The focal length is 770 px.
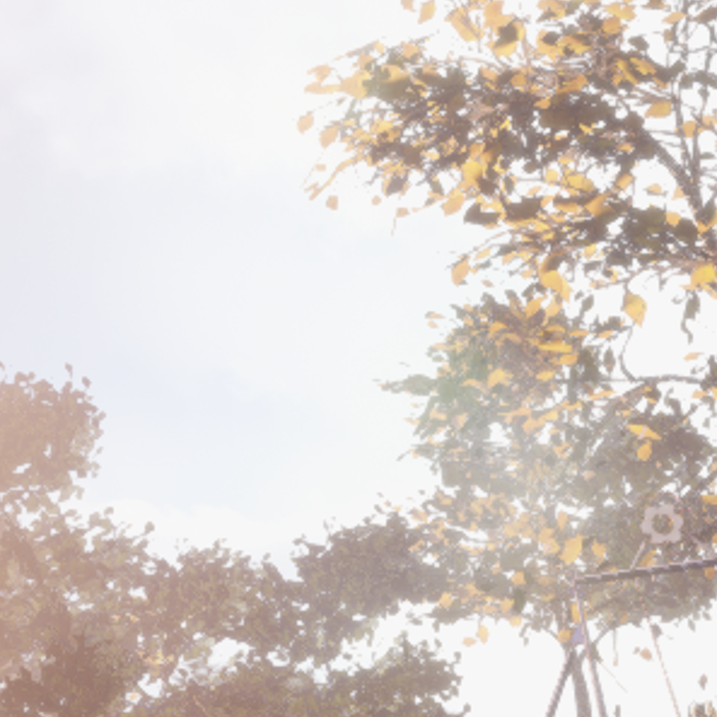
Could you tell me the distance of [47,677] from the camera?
31786mm

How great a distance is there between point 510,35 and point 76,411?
1440 inches

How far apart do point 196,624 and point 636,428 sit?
38.5m

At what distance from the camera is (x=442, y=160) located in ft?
79.6

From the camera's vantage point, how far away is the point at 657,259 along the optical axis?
2540 centimetres

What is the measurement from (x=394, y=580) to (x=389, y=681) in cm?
522

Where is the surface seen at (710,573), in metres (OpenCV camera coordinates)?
(14.91, 8.71, 33.90)

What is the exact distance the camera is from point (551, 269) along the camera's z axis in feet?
86.7

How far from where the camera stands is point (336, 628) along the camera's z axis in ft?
168

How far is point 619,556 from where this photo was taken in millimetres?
26816

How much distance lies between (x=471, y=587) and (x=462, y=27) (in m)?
31.2

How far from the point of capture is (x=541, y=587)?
47096 millimetres

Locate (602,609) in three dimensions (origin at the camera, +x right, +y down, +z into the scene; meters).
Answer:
(16.09, 15.89, 53.09)

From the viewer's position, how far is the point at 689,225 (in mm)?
24430

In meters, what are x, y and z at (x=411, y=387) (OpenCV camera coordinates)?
(3.93, 1.62, 55.86)

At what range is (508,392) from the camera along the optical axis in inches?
1978

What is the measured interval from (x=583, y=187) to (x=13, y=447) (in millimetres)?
38460
